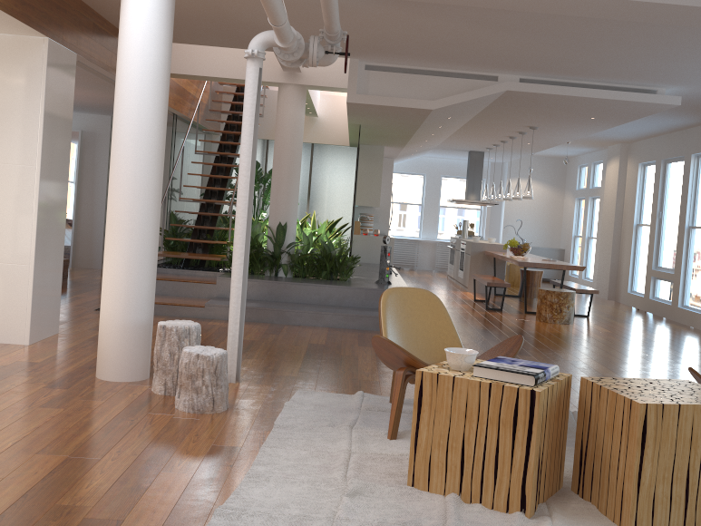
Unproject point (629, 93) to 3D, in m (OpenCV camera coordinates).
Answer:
(2.85, -1.73, 8.03)

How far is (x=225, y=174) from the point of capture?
11.0 m

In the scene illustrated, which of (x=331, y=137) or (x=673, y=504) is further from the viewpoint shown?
(x=331, y=137)

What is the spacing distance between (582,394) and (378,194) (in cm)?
957

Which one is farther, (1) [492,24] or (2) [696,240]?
(2) [696,240]

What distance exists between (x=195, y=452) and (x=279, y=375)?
1.88 m

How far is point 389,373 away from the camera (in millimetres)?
5992

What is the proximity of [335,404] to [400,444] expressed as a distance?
2.81 ft

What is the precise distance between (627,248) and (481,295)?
2634 mm

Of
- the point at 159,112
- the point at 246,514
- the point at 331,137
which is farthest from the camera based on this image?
the point at 331,137

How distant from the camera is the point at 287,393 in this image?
202 inches

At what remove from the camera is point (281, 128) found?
30.3ft

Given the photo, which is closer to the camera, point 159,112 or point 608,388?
point 608,388

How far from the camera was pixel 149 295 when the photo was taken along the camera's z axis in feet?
17.0

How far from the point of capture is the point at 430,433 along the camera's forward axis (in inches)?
135

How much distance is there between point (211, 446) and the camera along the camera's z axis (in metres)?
3.91

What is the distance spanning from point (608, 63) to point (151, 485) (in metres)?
5.65

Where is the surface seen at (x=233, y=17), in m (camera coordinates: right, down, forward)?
(-0.97, -2.04, 6.70)

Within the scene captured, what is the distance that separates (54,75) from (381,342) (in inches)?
140

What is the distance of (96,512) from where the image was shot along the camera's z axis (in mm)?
3025

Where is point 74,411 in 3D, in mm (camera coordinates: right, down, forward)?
(-1462, 786, 4384)

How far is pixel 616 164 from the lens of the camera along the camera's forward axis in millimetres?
13669

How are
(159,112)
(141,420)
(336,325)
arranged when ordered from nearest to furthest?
(141,420) → (159,112) → (336,325)
